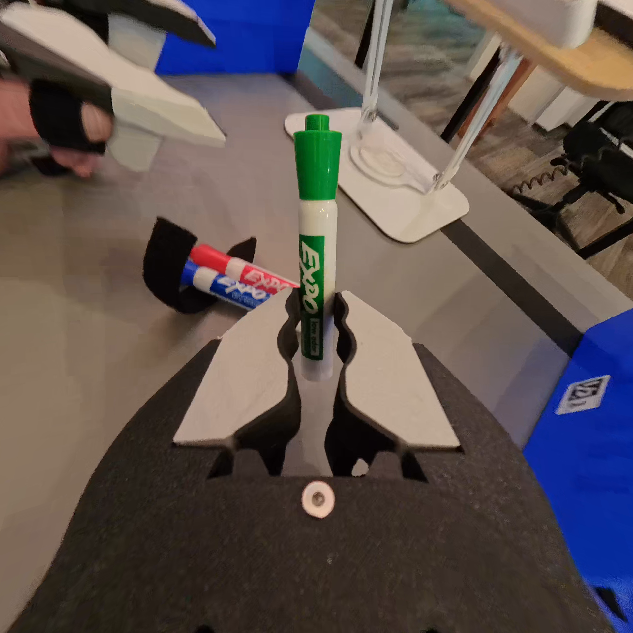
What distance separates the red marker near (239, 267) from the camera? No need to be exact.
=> 8 inches.
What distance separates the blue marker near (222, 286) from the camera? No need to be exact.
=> 7 inches.
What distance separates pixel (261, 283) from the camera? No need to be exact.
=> 8 inches.
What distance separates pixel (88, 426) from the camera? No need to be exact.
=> 6 inches.
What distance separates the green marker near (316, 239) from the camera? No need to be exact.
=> 4 inches.
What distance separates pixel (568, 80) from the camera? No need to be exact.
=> 7 inches.
